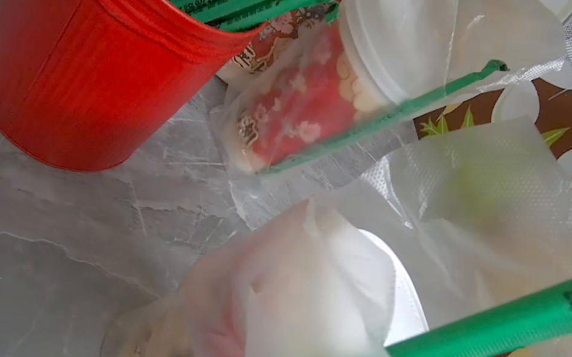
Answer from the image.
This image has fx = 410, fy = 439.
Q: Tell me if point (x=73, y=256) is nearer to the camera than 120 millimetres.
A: nope
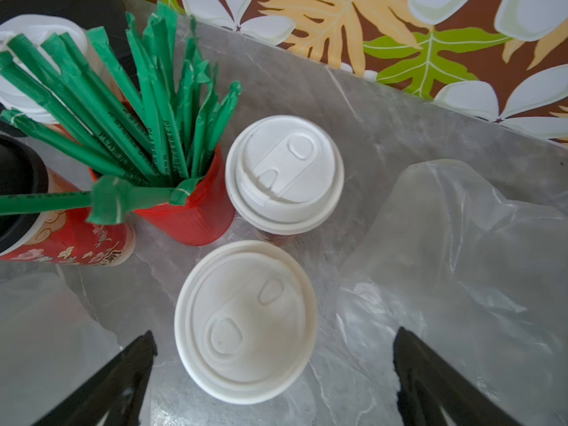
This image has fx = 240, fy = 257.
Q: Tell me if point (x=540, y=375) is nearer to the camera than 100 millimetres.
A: nope
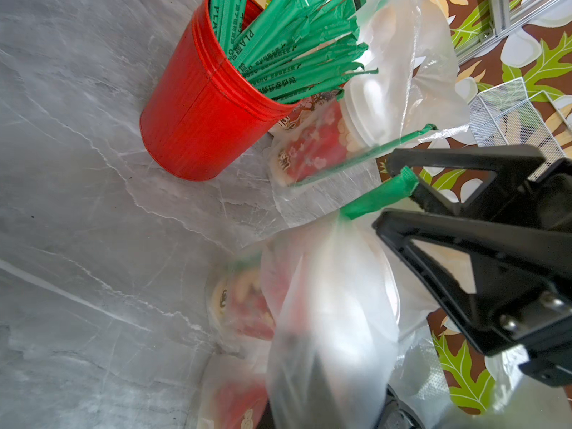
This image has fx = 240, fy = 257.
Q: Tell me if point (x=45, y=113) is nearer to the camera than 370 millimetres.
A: yep
